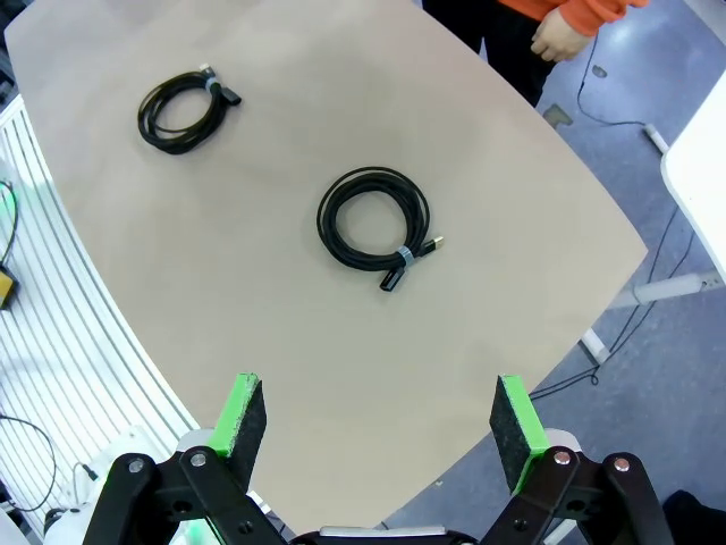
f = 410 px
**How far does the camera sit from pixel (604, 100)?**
152.4 centimeters

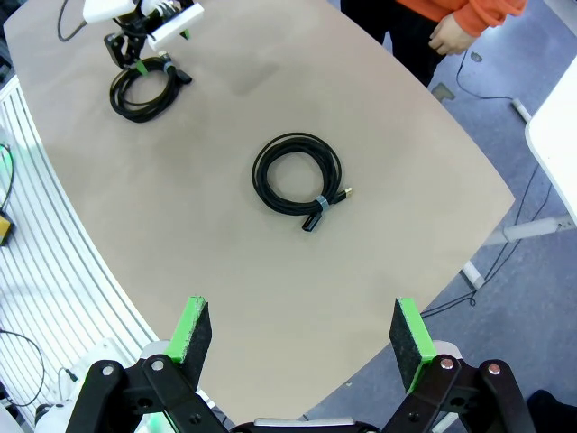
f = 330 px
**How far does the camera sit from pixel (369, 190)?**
48.3 centimeters

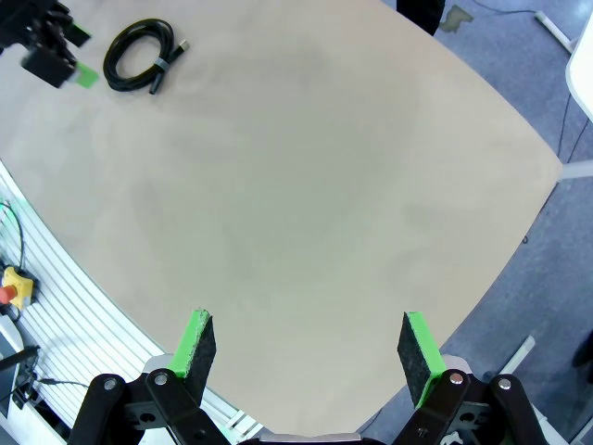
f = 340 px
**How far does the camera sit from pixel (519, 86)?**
119.7 centimeters

